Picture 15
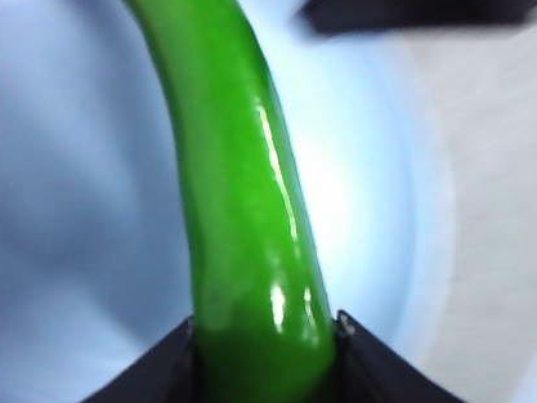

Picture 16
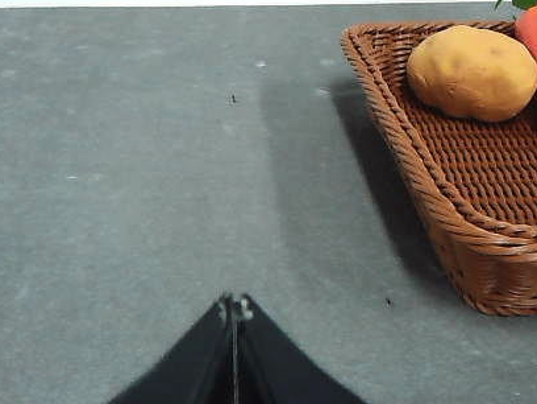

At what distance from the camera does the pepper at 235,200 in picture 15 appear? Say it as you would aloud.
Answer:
twelve centimetres
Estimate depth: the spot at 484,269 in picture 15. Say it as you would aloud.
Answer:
thirty-three centimetres
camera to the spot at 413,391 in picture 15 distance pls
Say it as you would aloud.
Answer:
nine centimetres
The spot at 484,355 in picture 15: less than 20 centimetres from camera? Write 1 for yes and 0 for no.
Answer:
0
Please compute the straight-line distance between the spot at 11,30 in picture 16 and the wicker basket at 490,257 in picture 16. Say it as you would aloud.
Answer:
fifty-eight centimetres
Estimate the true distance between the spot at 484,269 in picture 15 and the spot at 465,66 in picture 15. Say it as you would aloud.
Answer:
thirteen centimetres
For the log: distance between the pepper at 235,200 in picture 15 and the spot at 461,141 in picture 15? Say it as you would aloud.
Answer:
twenty-six centimetres
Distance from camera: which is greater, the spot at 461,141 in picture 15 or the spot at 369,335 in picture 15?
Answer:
the spot at 461,141 in picture 15
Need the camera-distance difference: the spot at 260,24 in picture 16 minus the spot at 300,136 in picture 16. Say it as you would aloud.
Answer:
twenty-two centimetres
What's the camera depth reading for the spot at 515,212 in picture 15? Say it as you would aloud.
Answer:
thirty-four centimetres
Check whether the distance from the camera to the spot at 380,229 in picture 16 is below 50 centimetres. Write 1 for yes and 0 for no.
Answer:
1
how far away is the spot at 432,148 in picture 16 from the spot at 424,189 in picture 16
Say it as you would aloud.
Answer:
fourteen centimetres
